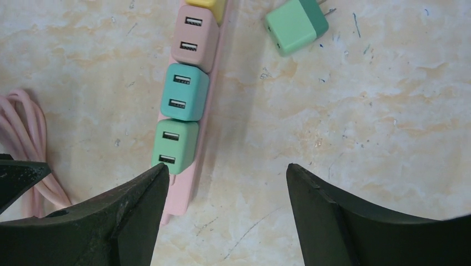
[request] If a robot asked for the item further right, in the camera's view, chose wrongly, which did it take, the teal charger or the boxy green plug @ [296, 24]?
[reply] The teal charger.
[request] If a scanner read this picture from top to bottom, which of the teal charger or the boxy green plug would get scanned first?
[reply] The boxy green plug.
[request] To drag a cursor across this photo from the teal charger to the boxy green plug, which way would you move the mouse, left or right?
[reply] Right.
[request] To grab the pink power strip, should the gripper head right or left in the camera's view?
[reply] Left.
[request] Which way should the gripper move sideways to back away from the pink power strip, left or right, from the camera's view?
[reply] Right.
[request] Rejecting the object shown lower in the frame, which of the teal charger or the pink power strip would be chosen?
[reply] The teal charger.
